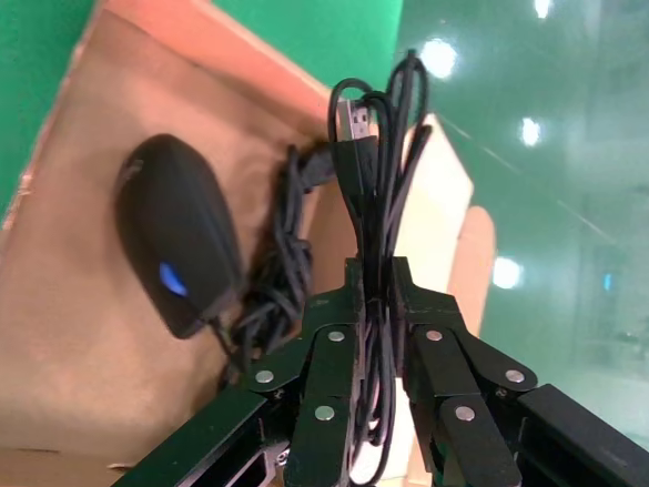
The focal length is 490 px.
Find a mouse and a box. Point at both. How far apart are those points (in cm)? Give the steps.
Mouse: at (171, 210), depth ≈ 23.9 cm
Box: at (73, 383), depth ≈ 23.8 cm
Offset across the image ≈ 9.8 cm
Depth offset = 23.9 - 23.8 = 0.1 cm
Total distance = sqrt(offset across the image^2 + depth offset^2) = sqrt(9.8^2 + 0.1^2) = 9.8 cm
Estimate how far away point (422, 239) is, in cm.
41.7
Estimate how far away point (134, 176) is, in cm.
24.2
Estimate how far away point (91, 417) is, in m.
0.244
